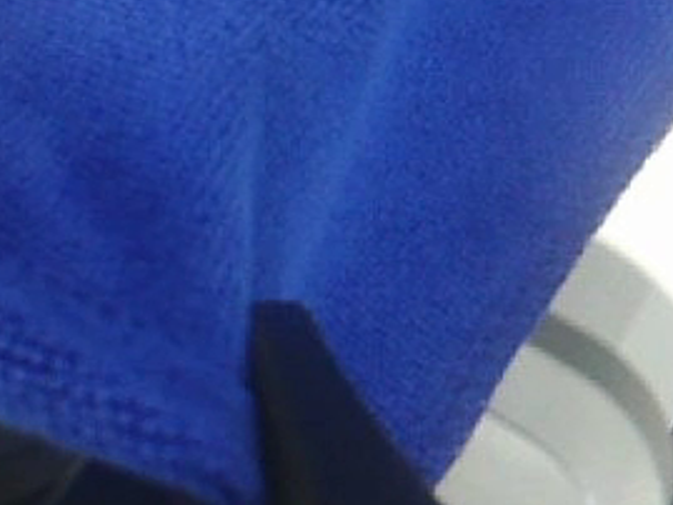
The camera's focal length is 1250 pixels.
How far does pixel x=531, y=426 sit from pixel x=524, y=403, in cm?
0.9 cm
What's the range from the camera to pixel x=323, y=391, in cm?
10.1 cm
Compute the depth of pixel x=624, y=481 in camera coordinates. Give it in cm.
53.5 cm
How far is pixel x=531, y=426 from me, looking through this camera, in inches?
21.0 in
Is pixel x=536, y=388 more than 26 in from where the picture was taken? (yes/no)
No
